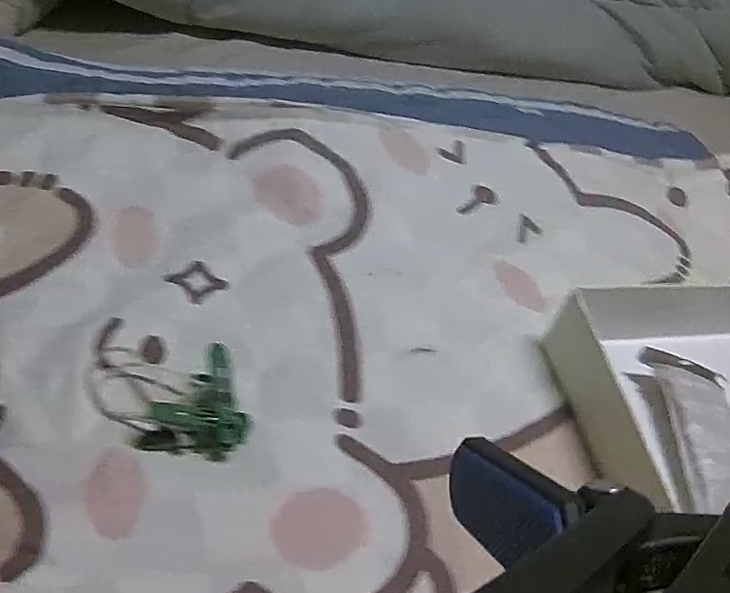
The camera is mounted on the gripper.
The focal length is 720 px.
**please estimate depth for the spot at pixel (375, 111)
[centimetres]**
Close to 52.8 cm.

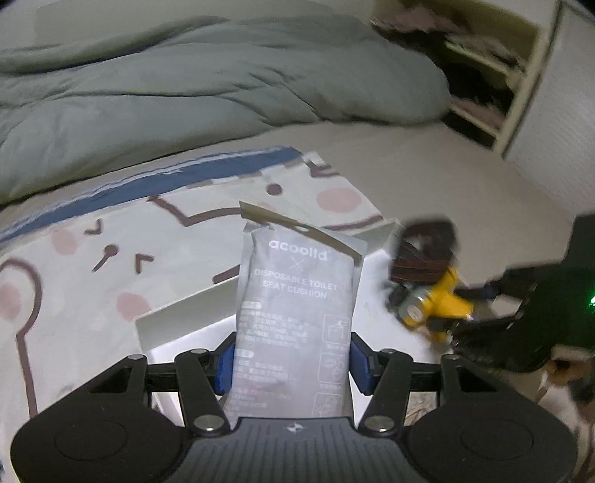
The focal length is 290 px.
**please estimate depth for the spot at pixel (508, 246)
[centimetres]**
Close to 47.7 cm.

